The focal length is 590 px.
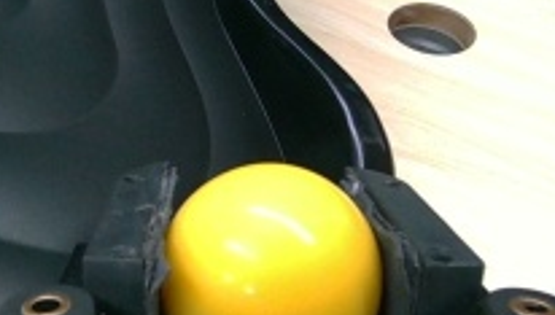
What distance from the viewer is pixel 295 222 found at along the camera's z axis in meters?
0.080

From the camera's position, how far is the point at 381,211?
0.091m

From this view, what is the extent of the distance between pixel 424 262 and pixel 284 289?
0.059ft

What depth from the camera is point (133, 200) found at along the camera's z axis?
0.282ft

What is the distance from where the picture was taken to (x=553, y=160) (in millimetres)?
291

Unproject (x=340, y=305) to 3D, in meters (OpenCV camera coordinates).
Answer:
(0.008, 0.020, 0.079)

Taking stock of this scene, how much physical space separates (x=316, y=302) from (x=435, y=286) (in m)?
0.015

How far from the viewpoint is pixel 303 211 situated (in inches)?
3.18

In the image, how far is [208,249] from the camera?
0.079m

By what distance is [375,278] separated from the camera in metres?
0.085

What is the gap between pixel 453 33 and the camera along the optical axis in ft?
1.222

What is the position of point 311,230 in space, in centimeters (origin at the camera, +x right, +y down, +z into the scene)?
(0.4, 1.0, 8.0)

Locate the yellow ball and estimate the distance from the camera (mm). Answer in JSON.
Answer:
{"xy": [270, 270], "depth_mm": 77}

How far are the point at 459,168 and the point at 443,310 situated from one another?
21.6cm
